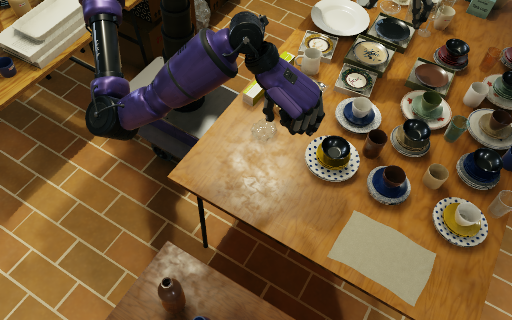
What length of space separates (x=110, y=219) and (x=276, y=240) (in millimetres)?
1117

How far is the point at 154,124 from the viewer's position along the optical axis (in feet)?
7.423

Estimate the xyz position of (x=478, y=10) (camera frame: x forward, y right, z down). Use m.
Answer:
(2.081, 1.103, -0.741)

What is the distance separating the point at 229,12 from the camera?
3.139 meters

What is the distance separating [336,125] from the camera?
5.461 ft

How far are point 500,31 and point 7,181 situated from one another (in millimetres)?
2636

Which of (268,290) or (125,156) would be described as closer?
(268,290)

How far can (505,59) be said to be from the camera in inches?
74.67

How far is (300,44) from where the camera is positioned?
6.317 feet

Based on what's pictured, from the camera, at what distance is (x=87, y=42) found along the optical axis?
1.888 meters

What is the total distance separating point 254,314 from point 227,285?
0.106m

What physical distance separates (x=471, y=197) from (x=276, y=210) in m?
0.707

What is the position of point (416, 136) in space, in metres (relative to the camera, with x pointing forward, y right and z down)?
(1.576, 0.602, -0.088)

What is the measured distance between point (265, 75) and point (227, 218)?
124.8cm

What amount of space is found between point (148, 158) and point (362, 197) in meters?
1.331

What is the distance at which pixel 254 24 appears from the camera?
0.985 meters

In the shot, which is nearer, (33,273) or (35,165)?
(33,273)

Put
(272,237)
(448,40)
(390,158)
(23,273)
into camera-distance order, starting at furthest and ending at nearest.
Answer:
(23,273)
(448,40)
(390,158)
(272,237)

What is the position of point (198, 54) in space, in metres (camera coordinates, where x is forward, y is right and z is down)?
(1.009, -0.138, -0.254)

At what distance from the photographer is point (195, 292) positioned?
3.709 feet

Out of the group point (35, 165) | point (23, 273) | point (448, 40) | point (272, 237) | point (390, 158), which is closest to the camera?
point (272, 237)

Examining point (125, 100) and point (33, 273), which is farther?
point (33, 273)

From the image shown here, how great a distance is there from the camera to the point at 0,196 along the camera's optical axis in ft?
7.190
